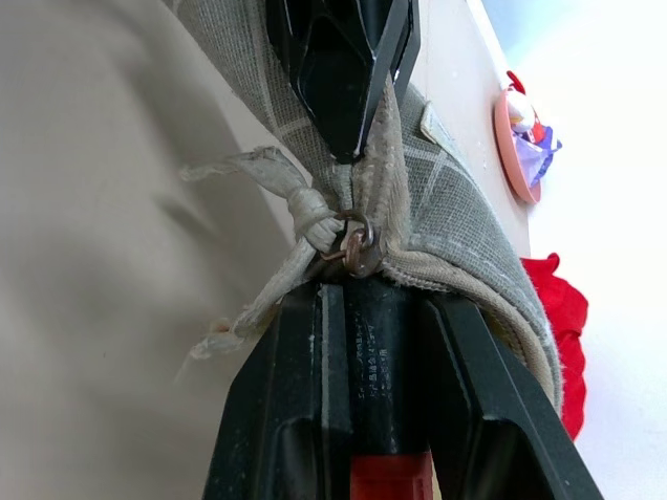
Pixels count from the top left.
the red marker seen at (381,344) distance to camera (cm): 7.6
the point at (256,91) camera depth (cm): 10.4
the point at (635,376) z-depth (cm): 53.0
